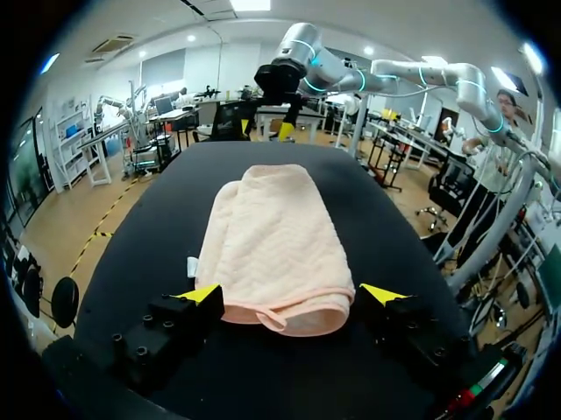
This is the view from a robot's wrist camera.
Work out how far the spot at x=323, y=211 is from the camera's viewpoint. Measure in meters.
approx. 0.307 m
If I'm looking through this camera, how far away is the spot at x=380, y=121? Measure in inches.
approx. 128.6 in
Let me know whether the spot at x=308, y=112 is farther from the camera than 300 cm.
no
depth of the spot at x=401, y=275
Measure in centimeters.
approx. 26.9 cm
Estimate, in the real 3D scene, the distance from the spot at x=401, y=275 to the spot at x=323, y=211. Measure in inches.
approx. 7.2 in
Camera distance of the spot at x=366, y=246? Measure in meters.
approx. 0.319 m
